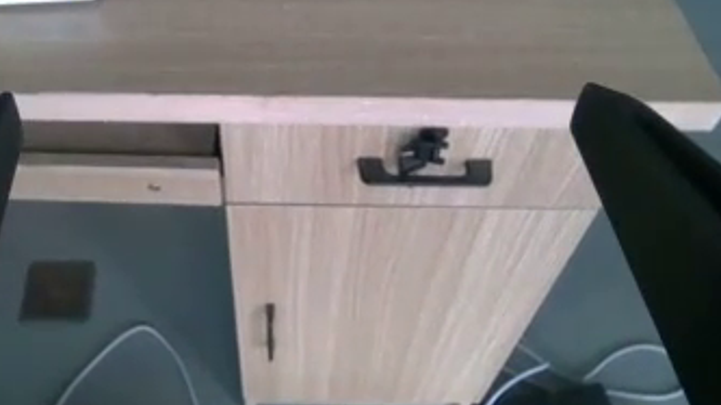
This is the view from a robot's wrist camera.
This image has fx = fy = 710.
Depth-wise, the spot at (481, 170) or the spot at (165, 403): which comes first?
spot at (481, 170)
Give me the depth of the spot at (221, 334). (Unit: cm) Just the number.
117.3
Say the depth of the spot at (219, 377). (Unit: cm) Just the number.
113.6
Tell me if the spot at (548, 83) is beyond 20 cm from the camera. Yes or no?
yes
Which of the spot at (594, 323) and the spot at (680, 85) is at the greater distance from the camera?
spot at (594, 323)
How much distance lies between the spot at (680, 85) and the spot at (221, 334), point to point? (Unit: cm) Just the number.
83.9
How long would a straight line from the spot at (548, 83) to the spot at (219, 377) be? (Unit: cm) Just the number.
79.7
